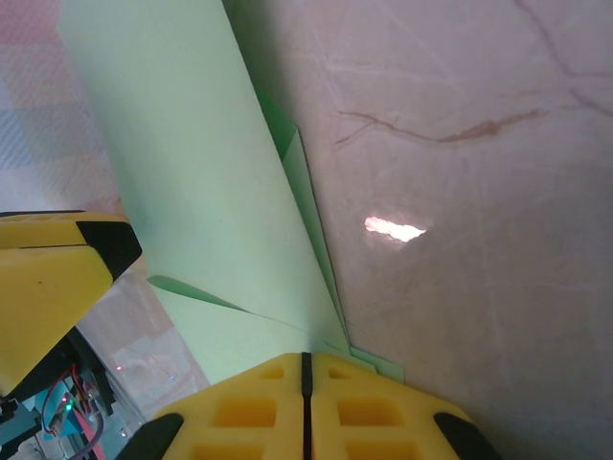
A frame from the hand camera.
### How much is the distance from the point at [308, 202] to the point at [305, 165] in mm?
8 mm

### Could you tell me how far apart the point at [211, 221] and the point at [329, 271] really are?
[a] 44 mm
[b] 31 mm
[a] 44 mm

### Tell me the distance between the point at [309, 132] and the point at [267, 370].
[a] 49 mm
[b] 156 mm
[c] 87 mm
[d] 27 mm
[a] 49 mm

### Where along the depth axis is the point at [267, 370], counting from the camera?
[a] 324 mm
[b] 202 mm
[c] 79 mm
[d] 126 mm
[c] 79 mm

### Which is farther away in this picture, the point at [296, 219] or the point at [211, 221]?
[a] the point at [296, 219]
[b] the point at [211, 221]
[b] the point at [211, 221]

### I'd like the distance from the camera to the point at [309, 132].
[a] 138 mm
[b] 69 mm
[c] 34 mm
[b] 69 mm

